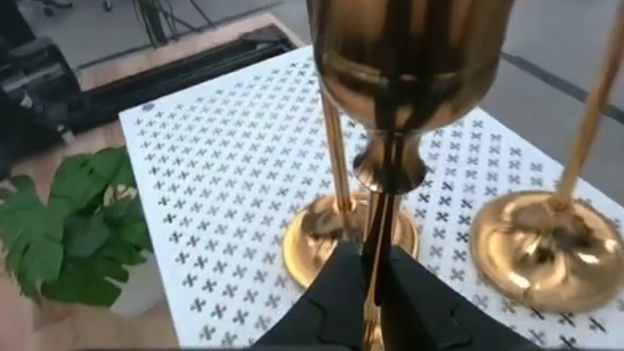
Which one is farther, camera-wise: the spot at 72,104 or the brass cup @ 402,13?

The spot at 72,104.

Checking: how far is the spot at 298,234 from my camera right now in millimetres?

218 millimetres.

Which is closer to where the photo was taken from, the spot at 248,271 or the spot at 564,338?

The spot at 564,338.

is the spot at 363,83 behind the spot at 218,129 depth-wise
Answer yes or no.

No.

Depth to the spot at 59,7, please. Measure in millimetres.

3589 millimetres.

